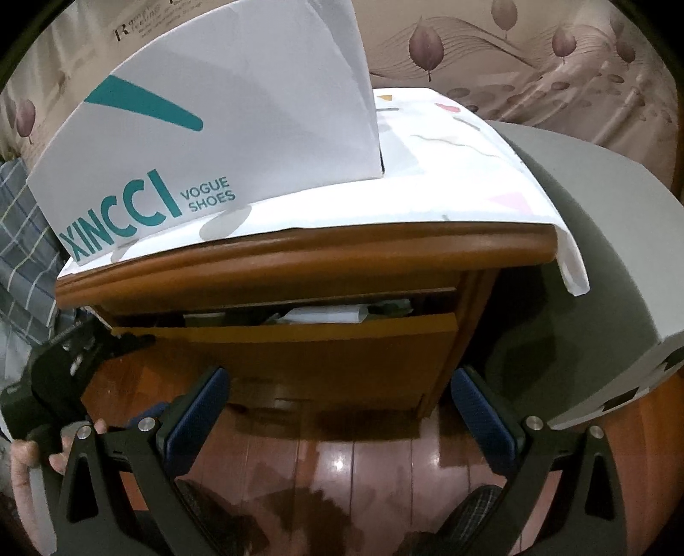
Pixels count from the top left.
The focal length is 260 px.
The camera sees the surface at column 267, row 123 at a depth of 0.10 metres.
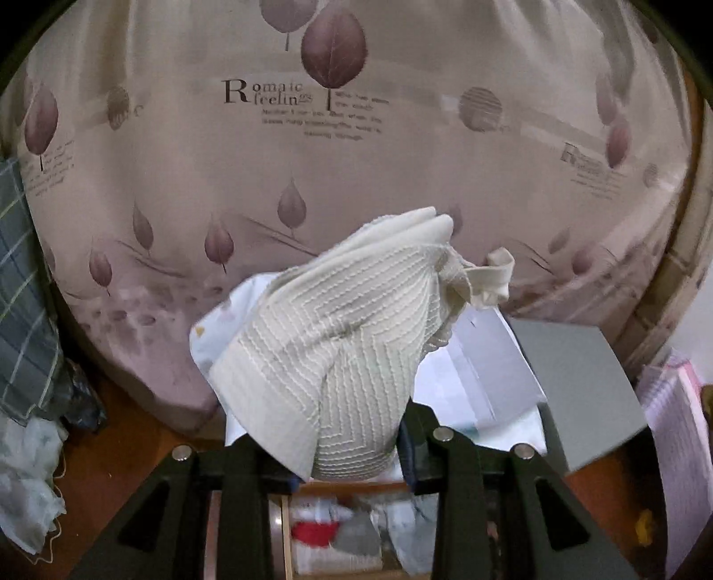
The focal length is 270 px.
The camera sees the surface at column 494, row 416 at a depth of 0.36 metres.
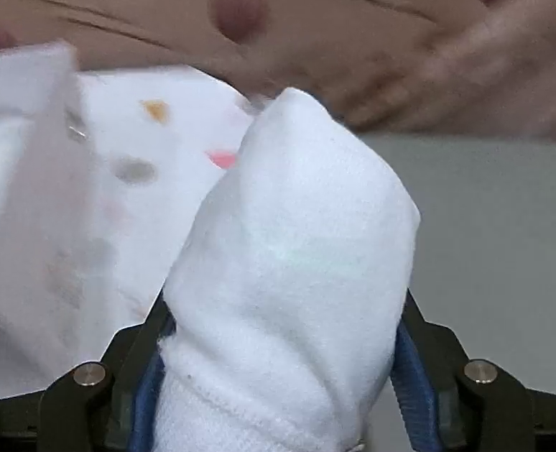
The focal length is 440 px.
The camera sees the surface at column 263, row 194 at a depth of 0.09 metres.
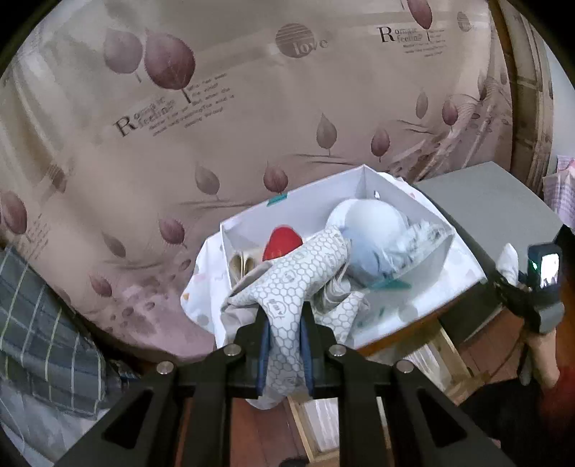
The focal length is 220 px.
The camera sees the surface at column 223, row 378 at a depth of 0.06 metres.
